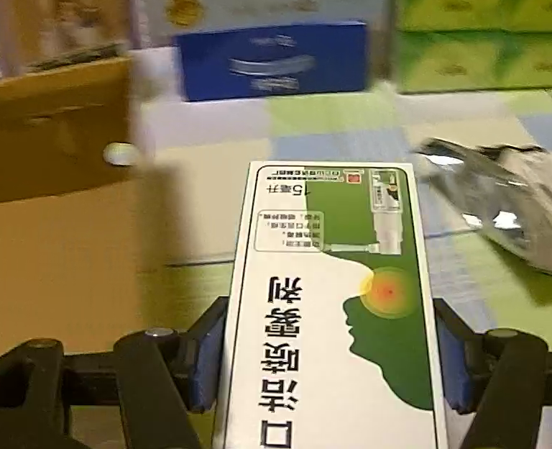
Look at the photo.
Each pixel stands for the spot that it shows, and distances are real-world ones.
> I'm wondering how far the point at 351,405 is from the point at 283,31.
53.9 cm.
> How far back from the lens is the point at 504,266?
40.9 cm.
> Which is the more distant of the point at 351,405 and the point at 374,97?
The point at 374,97.
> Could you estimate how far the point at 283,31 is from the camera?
58.5 cm.
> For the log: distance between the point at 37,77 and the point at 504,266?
43.0 cm.
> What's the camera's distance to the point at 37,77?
42.7 cm.
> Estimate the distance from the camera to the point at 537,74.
61.1 cm.
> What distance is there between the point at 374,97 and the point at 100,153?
33.0 cm.
